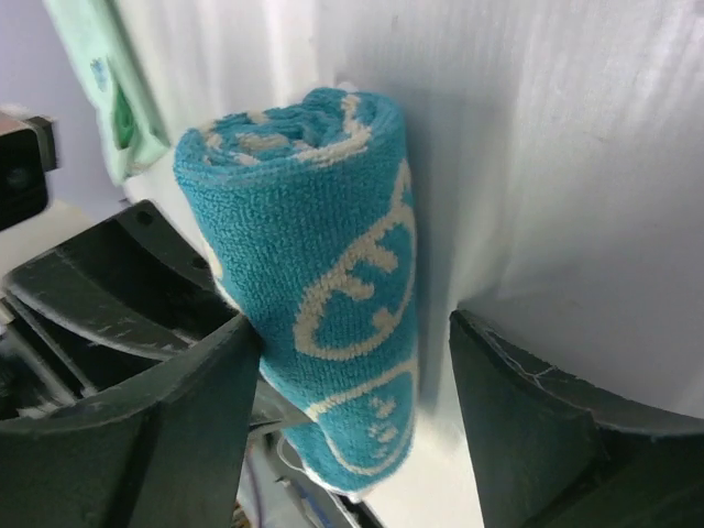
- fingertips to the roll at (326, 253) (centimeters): 4.0
